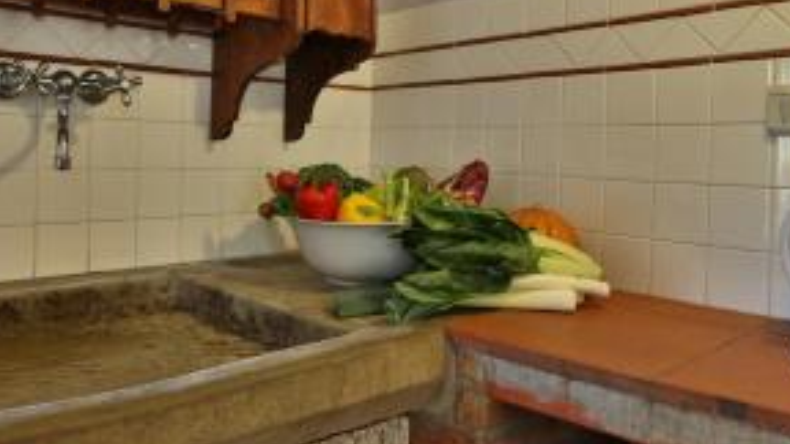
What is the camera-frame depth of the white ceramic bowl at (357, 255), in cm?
126.8
